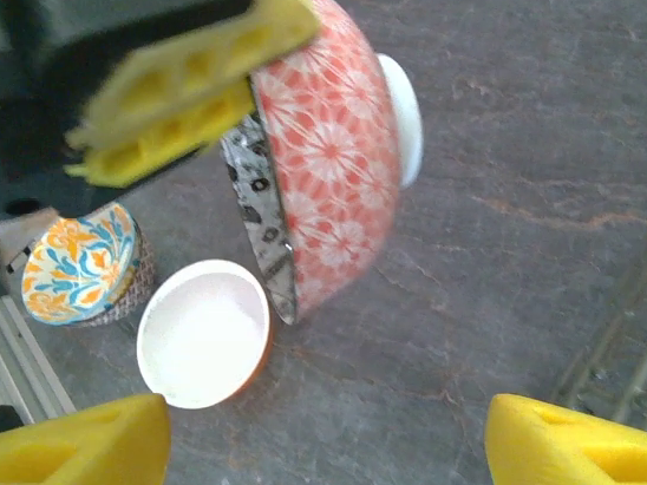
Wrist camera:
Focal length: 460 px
Of the two, the spot at (162, 92) and the spot at (432, 289), the farther is the spot at (432, 289).
The distance between the lens and the spot at (171, 469) is 38.4cm.
Depth-wise, of the spot at (143, 451) and the spot at (598, 181), the nearer is the spot at (143, 451).
